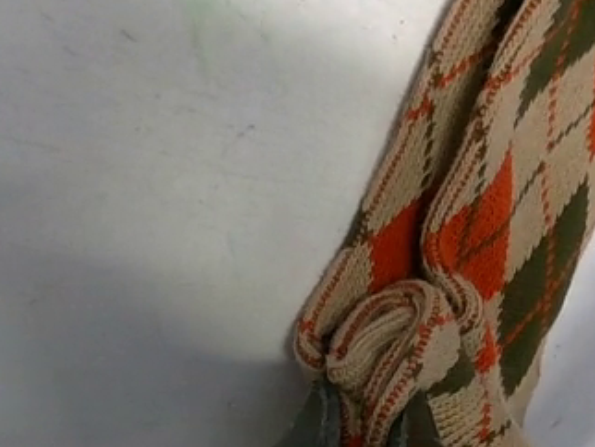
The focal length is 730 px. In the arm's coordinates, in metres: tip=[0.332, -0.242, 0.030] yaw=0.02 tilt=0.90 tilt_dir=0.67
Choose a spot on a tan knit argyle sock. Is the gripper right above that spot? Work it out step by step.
Tan knit argyle sock: pixel (558, 41)
Spot straight below the gripper: (323, 373)
Error right in the image ≈ 0.065 m
Error up in the image ≈ 0.069 m
Image right, in the arm's axes = (cos(yaw), sin(yaw)) = (cos(0.02), sin(0.02)) = (1.000, 0.020)
Image up, in the arm's axes = (-sin(yaw), cos(yaw)) = (-0.020, 1.000)
Move = error right × image right + error up × image up = 0.065 × (1.000, 0.020) + 0.069 × (-0.020, 1.000) = (0.064, 0.070) m
Target = tip + move = (0.332, -0.242) + (0.064, 0.070) = (0.396, -0.172) m
Length of the move = √(0.064² + 0.070²) = 0.095 m
Lined up (within 0.02 m)? 0.095 ≥ 0.02, so no
